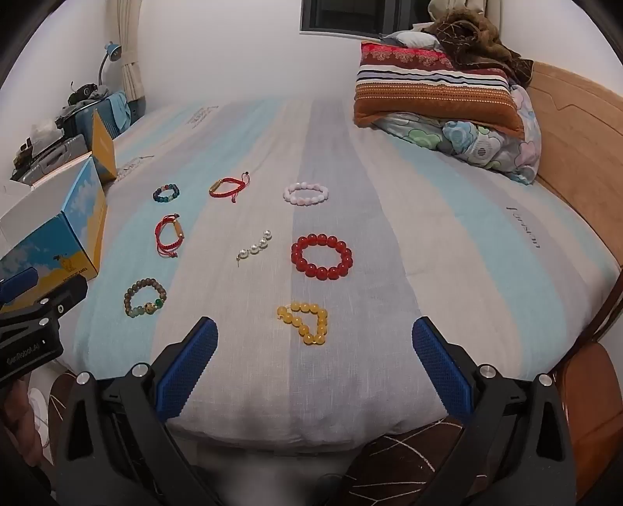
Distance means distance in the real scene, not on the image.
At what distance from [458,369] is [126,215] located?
496mm

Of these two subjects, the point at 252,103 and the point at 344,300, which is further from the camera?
the point at 252,103

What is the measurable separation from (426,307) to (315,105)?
3.503 ft

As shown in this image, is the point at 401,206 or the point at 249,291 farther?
the point at 401,206

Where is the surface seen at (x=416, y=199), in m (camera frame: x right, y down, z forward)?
(0.190, -0.105, 0.426)

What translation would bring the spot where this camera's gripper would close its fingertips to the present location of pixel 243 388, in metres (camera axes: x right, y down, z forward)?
(-0.065, 0.080, 0.048)

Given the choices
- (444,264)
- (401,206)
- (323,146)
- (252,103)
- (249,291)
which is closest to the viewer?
(249,291)

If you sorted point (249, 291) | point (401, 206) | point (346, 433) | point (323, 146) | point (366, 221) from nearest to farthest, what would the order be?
point (346, 433) → point (249, 291) → point (366, 221) → point (401, 206) → point (323, 146)

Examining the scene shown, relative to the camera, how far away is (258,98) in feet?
3.51

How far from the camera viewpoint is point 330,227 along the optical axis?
13.39 inches

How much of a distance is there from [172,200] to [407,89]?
817 millimetres

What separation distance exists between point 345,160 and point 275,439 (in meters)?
0.56

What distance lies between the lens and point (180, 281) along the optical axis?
0.25m

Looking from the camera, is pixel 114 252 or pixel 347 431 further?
pixel 114 252

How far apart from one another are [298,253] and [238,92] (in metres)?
1.22

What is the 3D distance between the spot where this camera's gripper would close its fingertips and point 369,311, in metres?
0.13

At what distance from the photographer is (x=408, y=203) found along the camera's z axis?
41.1 centimetres

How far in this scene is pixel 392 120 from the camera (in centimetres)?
78.4

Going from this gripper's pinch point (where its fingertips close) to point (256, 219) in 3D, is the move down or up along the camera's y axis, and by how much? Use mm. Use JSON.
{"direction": "up", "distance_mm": 87}

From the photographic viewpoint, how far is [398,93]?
2.252 ft

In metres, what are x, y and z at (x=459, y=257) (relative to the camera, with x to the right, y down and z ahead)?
(0.211, 0.005, 0.314)

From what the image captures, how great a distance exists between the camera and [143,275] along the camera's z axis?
0.25 meters

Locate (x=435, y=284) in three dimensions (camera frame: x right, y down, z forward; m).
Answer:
(0.147, 0.039, 0.275)

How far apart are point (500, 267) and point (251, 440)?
15.81 inches

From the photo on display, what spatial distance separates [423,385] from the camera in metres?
0.19

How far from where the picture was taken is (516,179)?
0.64 metres

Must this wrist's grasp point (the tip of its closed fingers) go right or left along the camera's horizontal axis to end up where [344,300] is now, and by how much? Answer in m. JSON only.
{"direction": "right", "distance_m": 0.027}
